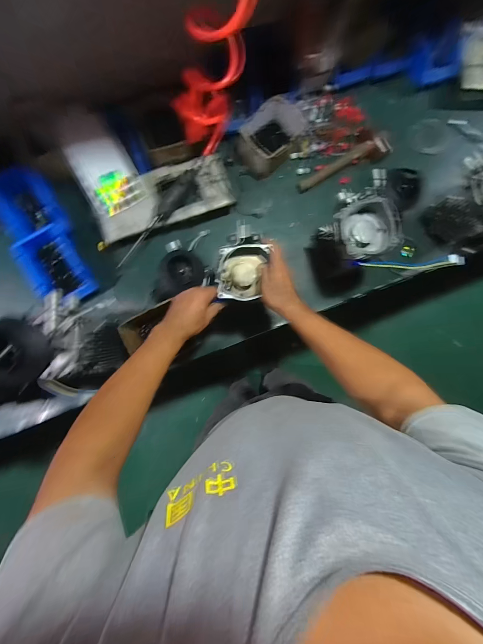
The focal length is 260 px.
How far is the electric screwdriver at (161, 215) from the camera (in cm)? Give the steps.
Edge pixels: (196, 174), (117, 268)
Physical size across the view ≈ 30.9 cm
Size in pixels = sqrt((196 - 117)^2 + (268 - 174)^2) = 123 px
Distance = focal length * physical size / size in pixels = 260 * 30.9 / 123 = 65.3 cm
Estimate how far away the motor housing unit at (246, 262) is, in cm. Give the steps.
Edge pixels: (246, 225), (233, 301)
Physical size across the view ≈ 16.0 cm
Size in pixels = sqrt((246 - 233)^2 + (301 - 225)^2) = 77 px
Distance = focal length * physical size / size in pixels = 260 * 16.0 / 77 = 54.0 cm
